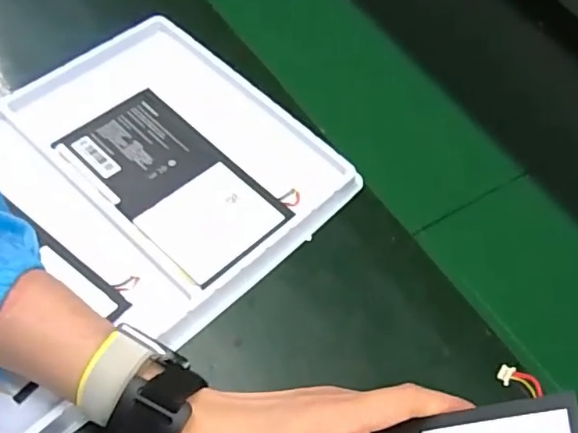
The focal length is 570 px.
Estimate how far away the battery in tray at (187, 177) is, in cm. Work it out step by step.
Edges: (101, 113), (247, 255)
Actual size ≈ 15.0 cm
Size in the image = √((247 − 101)² + (255 − 113)²) = 204 px
Distance = focal length × actual size ÷ size in the image = 570 × 15.0 ÷ 204 = 41.9 cm
